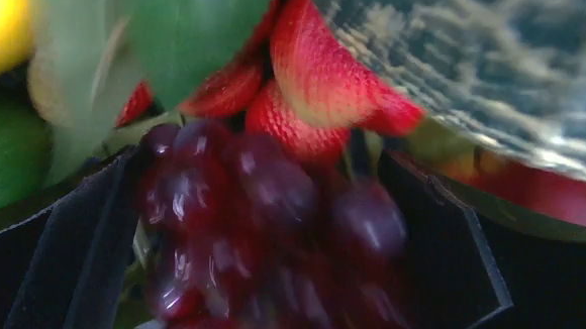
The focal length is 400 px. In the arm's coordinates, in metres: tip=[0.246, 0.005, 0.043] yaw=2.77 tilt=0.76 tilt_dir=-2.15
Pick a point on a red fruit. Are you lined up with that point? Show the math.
Red fruit: pixel (304, 141)
Going straight down, the gripper lands at: (261, 161)
Gap right in the image ≈ 0.006 m
Gap up in the image ≈ 0.015 m
Image right, in the arm's axes = (cos(yaw), sin(yaw)) = (cos(2.77), sin(2.77)) = (-0.932, 0.363)
Image up, in the arm's axes = (-sin(yaw), cos(yaw)) = (-0.363, -0.932)
Move = gap right × image right + gap up × image up = 0.006 × (-0.932, 0.363) + 0.015 × (-0.363, -0.932) = (-0.011, -0.012) m
Goal = tip + move = (0.246, 0.005) + (-0.011, -0.012) = (0.235, -0.007) m
Distance to move = √((-0.011)² + (-0.012)²) = 0.016 m
Lined up (within 0.02 m)? 0.016 < 0.02, so yes
